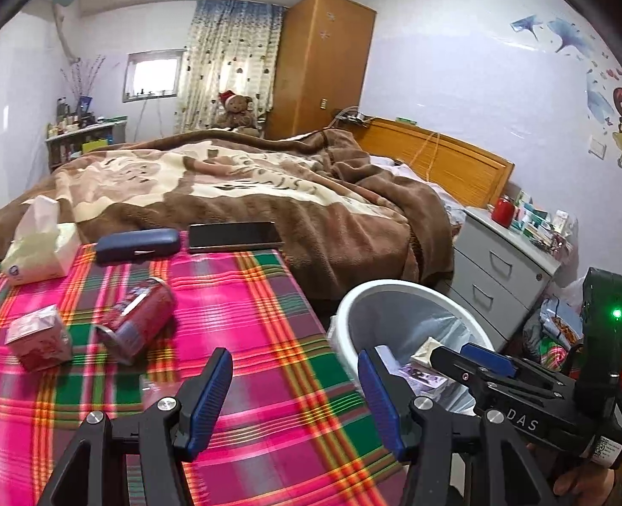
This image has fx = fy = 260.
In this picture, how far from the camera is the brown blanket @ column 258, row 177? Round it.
36 inches
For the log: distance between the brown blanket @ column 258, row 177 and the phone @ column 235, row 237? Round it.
22 inches
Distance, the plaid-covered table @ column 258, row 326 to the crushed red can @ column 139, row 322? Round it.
5 inches
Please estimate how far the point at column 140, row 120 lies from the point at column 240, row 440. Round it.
108 inches
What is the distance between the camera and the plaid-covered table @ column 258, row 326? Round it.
11 inches
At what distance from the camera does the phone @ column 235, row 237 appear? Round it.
16 inches
